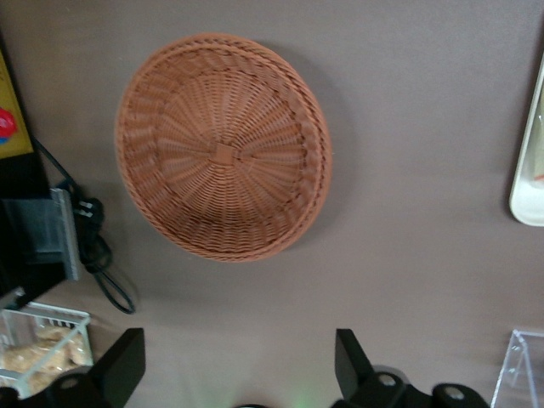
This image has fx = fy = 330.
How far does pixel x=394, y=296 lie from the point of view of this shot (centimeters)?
Approximately 49.4 cm
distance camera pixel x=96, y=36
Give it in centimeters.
Approximately 45.3 cm
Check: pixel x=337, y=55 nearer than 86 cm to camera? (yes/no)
Yes
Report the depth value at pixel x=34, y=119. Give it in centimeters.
Approximately 52.0 cm
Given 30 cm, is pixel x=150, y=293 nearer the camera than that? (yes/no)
No
